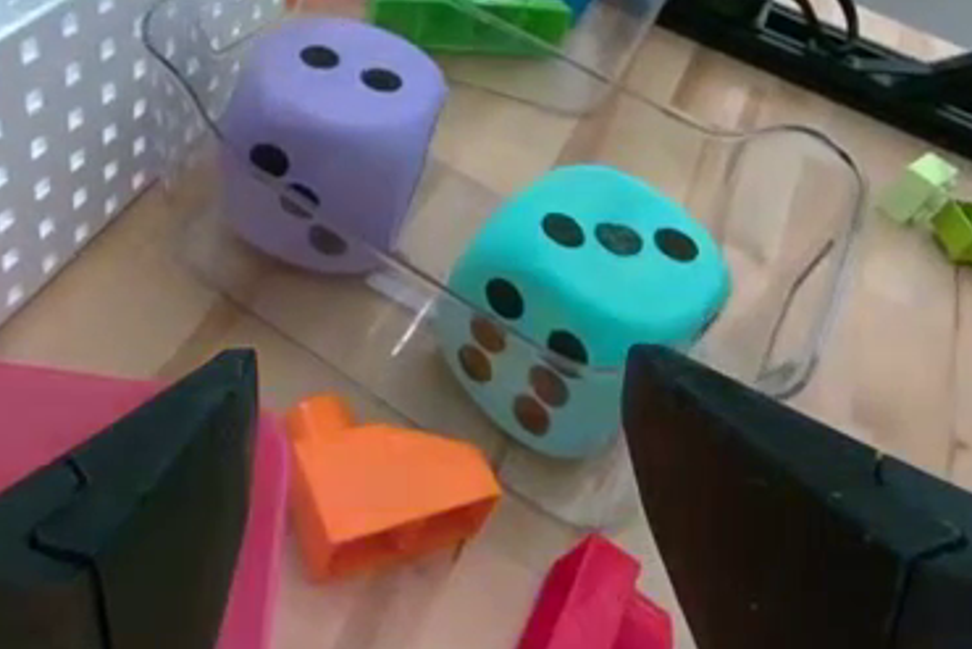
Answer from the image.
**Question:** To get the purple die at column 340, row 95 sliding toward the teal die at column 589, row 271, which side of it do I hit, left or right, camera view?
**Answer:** left

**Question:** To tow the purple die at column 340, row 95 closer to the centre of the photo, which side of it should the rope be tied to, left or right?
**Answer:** right

